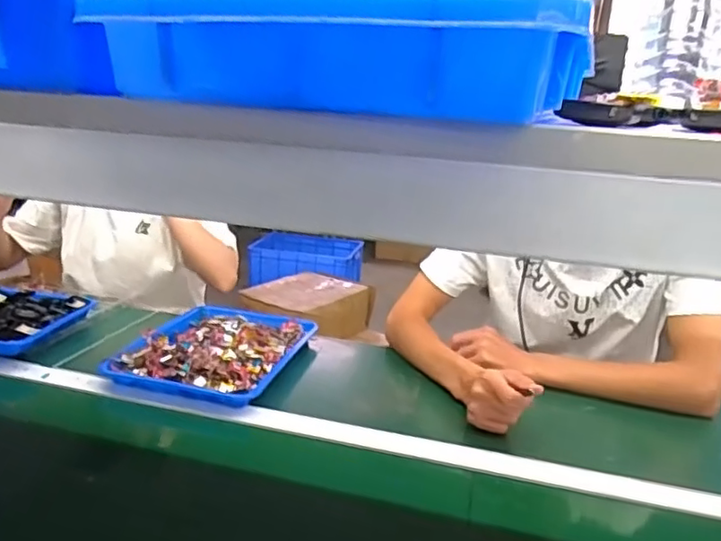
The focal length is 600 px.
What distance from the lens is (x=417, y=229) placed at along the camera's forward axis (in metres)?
0.27

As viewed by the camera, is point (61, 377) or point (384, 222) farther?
point (61, 377)

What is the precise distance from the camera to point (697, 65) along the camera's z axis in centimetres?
46.1

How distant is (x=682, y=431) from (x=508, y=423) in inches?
12.16

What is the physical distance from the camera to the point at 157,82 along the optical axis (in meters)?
0.27

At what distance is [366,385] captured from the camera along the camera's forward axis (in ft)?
3.04

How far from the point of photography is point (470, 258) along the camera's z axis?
40.52 inches

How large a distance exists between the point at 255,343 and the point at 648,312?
0.62m

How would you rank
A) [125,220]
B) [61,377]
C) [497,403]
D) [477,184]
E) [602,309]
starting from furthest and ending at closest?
[125,220] > [602,309] > [61,377] > [497,403] > [477,184]

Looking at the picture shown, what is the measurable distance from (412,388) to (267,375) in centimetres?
21.8

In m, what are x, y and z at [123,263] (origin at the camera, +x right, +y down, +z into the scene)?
(-0.491, -0.015, 1.226)

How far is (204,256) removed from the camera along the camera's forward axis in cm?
115.0

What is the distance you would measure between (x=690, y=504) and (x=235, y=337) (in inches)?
26.13

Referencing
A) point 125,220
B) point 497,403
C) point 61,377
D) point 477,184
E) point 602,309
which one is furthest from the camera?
point 125,220

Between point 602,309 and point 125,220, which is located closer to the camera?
point 602,309

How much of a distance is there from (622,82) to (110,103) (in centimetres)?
40.4

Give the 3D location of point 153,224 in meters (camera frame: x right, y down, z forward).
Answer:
(-0.425, -0.094, 1.219)

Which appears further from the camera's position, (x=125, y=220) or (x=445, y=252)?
(x=125, y=220)

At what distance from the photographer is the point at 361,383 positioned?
0.94 metres

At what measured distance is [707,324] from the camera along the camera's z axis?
0.90 meters

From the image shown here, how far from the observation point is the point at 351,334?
102.51 inches

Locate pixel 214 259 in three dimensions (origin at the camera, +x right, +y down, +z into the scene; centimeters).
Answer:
(-28.3, -2.1, 115.4)

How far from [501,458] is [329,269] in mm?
2096
